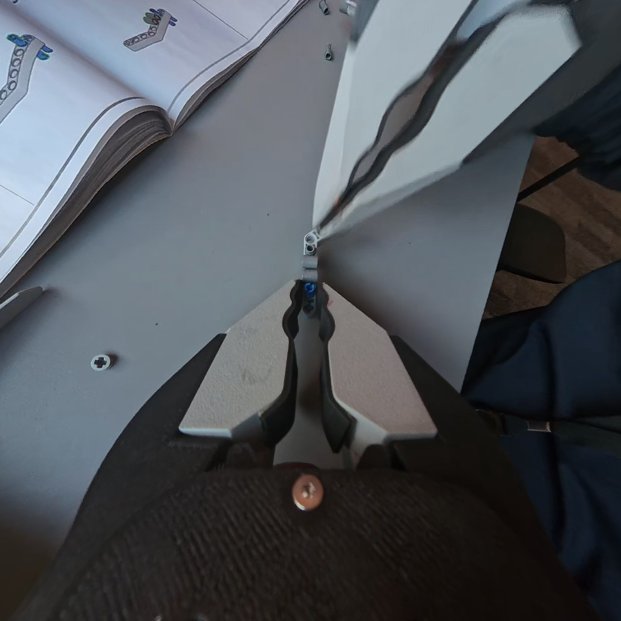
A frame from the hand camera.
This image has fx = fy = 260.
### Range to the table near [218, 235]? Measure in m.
0.150 m, roughly.

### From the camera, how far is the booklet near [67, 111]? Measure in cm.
Looks like 11.6 cm.

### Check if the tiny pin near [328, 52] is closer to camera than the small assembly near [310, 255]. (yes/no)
No

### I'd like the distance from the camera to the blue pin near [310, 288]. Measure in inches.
That's 5.4 in.

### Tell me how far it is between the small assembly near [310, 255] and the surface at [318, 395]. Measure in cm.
About 7.8 cm.

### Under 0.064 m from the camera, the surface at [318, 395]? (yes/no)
No

